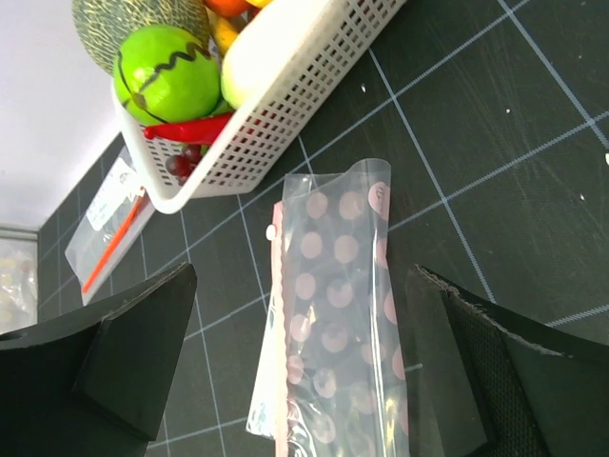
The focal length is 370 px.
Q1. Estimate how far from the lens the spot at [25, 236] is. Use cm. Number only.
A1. 84.3

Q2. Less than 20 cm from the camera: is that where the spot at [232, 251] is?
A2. No

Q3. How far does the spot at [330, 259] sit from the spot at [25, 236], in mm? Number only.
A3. 830

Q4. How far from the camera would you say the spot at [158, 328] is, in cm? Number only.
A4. 11.3

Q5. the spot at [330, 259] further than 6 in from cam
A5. Yes

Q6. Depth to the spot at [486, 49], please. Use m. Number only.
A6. 0.286

